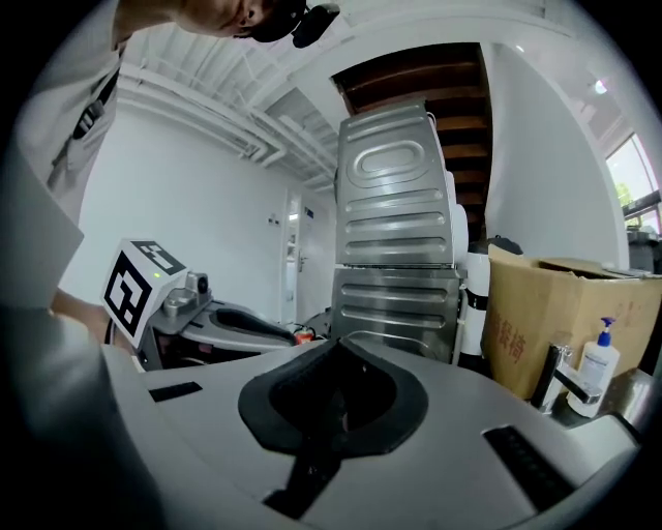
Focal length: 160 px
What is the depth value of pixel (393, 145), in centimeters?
Its depth is about 56.0 cm.
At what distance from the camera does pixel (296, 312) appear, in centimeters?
Roughly 232.0 cm.
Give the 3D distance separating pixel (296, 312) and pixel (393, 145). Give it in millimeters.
I'd say 2341 mm.
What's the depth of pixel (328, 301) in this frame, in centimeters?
305.3 cm or so.
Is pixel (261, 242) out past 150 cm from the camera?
Yes
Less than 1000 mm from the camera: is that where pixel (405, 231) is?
Yes
